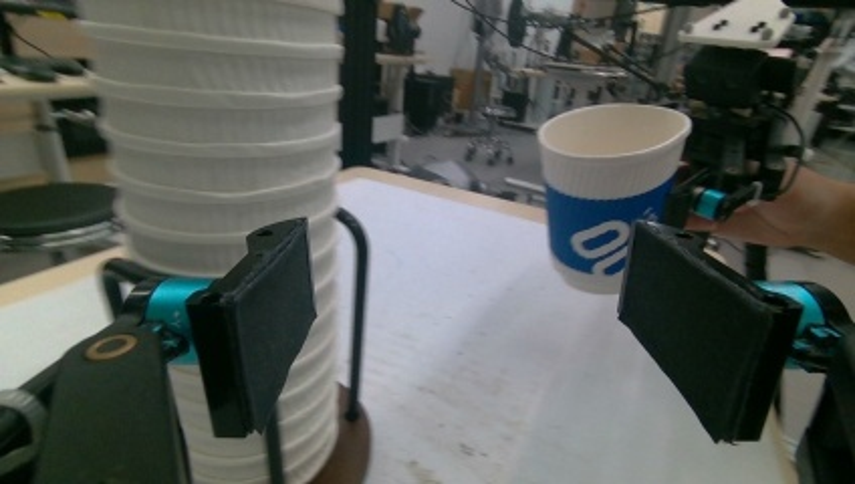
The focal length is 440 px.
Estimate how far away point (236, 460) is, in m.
0.17
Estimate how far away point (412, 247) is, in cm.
47.4
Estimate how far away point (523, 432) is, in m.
0.26
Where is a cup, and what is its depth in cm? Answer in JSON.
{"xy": [609, 144], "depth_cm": 25.4}
